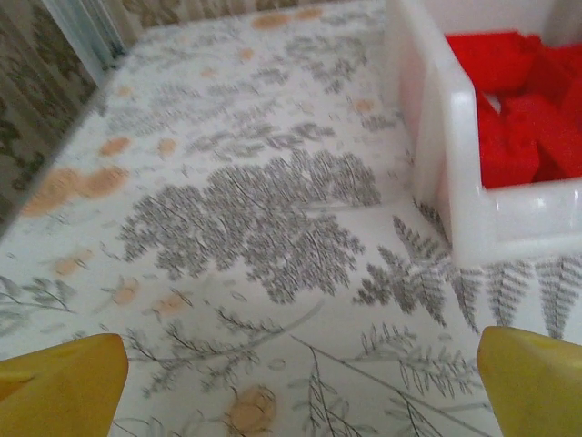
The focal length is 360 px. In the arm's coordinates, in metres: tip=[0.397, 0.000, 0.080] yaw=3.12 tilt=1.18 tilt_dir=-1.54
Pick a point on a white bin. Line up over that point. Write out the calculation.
White bin: pixel (528, 220)
Going straight down, the gripper lands at: (322, 408)
Gap right in the picture ≈ 0.087 m
Gap up in the picture ≈ 0.052 m
Picture right, in the arm's axes = (cos(yaw), sin(yaw)) = (cos(3.12), sin(3.12)) = (-1.000, 0.022)
Picture up, in the arm's axes = (-sin(yaw), cos(yaw)) = (-0.022, -1.000)
Move = gap right × picture right + gap up × picture up = 0.087 × (-1.000, 0.022) + 0.052 × (-0.022, -1.000) = (-0.088, -0.050) m
Goal = tip + move = (0.397, 0.000) + (-0.088, -0.050) = (0.309, -0.050) m
Distance to move = √((-0.088)² + (-0.050)²) = 0.101 m
Lined up already (within 0.02 m)? 0.101 ≥ 0.02, so no
